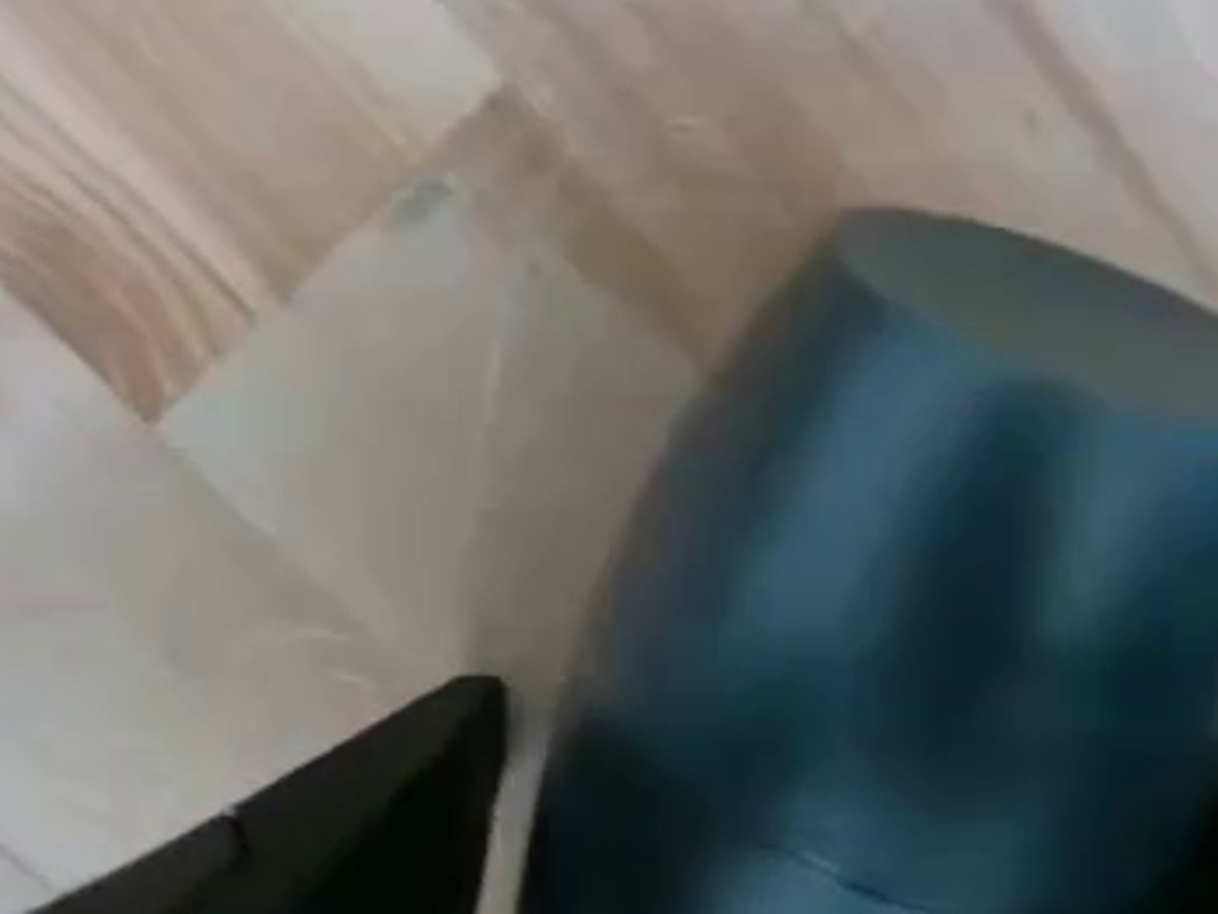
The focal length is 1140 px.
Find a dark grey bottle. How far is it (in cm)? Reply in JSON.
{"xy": [929, 649], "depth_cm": 7.0}
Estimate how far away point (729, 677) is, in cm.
7.5
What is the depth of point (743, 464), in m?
0.08
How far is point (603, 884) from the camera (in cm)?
8.3
